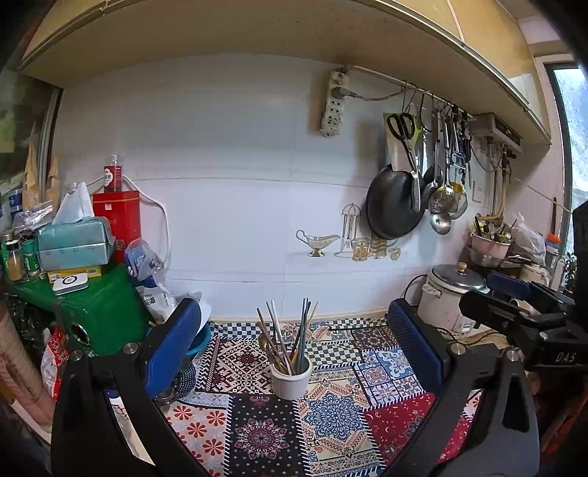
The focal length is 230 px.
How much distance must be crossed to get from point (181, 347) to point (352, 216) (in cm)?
61.6

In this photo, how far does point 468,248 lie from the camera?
71.9cm

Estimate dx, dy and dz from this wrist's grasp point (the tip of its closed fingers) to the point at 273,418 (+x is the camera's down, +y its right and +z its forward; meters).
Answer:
(0.344, -0.043, 0.225)

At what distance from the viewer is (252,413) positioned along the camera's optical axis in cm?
36.4

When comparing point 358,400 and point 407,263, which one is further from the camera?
point 407,263

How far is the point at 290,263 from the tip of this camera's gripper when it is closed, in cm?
52.0

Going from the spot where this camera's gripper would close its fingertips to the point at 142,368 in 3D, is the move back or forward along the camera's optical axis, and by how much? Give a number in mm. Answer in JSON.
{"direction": "back", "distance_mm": 73}

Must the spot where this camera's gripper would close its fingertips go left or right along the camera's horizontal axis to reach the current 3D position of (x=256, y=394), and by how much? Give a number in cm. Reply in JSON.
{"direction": "left", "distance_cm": 8.6}

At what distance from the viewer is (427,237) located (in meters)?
0.724

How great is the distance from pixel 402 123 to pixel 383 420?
2.456 feet

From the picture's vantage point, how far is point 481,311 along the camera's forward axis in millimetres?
98

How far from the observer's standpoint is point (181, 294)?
61.0cm

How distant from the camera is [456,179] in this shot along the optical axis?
614mm

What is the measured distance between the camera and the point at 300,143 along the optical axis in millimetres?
571

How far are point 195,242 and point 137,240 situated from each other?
16.6 centimetres

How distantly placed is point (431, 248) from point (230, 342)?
0.764 meters

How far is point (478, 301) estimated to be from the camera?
0.101 meters

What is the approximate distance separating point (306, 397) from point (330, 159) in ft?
2.004

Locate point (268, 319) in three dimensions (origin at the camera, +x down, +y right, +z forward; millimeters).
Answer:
(261, -84, 678)

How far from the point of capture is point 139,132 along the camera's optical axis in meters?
0.475

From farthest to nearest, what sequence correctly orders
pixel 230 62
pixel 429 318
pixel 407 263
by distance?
pixel 407 263, pixel 429 318, pixel 230 62

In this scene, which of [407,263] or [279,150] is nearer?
[279,150]

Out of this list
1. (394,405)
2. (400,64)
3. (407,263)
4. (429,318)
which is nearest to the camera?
(394,405)

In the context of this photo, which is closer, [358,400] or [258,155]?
[358,400]

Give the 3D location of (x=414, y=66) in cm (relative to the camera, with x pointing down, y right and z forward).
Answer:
(-45.9, 32.4, 41.3)

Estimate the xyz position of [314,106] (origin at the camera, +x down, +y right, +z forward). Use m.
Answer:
(-0.360, 0.055, 0.550)

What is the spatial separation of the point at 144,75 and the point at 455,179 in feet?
3.464
